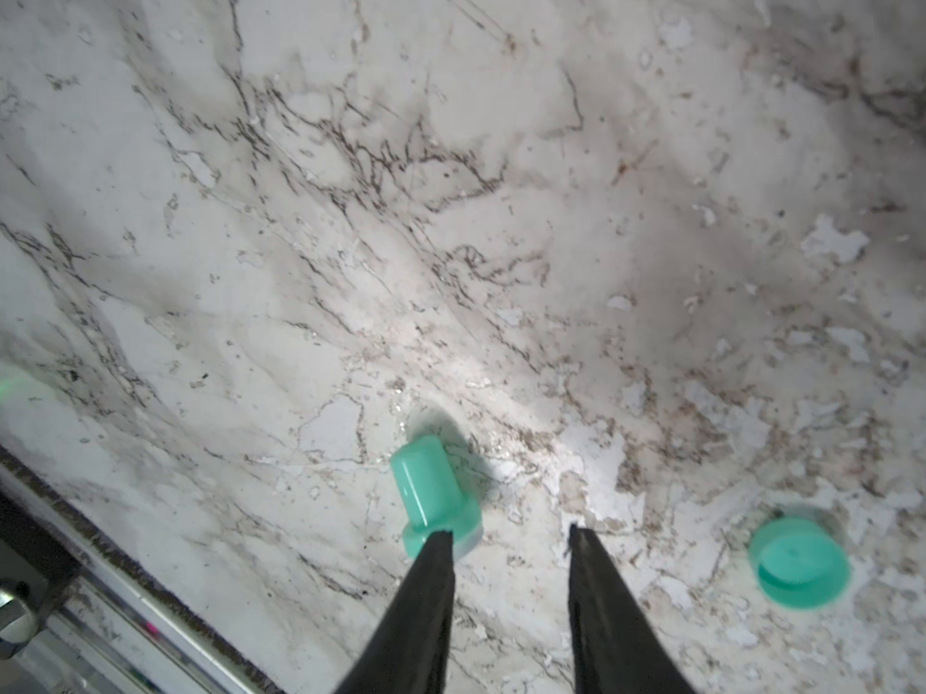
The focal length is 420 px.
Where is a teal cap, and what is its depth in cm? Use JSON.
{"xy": [798, 562], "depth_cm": 13.0}
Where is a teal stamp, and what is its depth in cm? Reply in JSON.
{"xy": [433, 499], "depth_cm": 13.1}
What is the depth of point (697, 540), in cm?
13.9
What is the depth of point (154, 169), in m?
0.14
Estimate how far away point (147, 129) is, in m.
0.14
